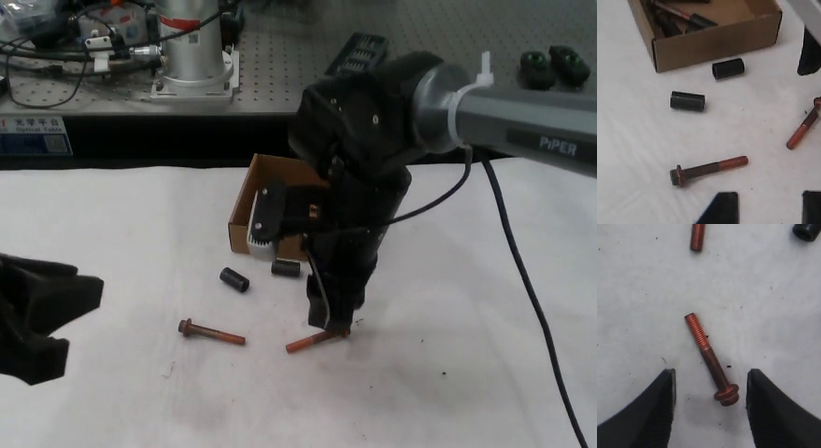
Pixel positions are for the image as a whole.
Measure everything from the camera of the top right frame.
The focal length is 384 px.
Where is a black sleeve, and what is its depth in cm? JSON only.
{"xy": [688, 100], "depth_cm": 39.5}
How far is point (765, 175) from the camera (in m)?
0.375
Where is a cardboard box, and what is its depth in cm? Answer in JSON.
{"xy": [715, 41], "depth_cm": 42.6}
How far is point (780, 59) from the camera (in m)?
0.466
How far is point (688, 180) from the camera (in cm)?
36.0
